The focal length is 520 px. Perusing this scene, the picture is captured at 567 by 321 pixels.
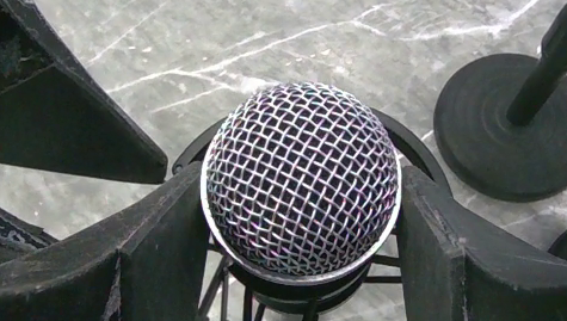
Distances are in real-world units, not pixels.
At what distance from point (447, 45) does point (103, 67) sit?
27.3 centimetres

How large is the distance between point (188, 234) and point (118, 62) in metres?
0.356

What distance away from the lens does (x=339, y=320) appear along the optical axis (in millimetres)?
337

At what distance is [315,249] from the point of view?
4.73 inches

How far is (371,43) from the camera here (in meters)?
0.396

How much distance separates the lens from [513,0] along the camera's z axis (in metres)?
0.391

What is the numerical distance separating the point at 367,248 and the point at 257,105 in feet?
0.145

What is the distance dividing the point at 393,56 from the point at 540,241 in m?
0.168

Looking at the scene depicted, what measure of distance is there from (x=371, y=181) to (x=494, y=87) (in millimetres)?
269

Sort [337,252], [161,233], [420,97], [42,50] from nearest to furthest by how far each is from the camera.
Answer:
1. [161,233]
2. [337,252]
3. [42,50]
4. [420,97]

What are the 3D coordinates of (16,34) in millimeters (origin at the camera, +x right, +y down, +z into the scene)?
(-85, -41, 169)

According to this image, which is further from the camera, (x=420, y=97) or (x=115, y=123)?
(x=420, y=97)

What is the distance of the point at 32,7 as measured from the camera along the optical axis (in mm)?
176

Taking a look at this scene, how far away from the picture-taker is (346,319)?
1.105 feet

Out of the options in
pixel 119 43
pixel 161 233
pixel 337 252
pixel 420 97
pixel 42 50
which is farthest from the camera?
pixel 119 43

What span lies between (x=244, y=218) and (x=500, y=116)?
10.83 inches

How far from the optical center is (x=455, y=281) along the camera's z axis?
0.067 m

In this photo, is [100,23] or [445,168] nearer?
[445,168]

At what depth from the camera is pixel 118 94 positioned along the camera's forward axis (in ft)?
1.351

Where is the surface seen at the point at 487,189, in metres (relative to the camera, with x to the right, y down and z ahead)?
(0.137, 0.019, 0.341)

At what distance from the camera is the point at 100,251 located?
3.33 inches

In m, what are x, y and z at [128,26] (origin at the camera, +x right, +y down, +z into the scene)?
(-0.128, -0.111, 0.432)

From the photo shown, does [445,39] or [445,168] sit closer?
[445,168]
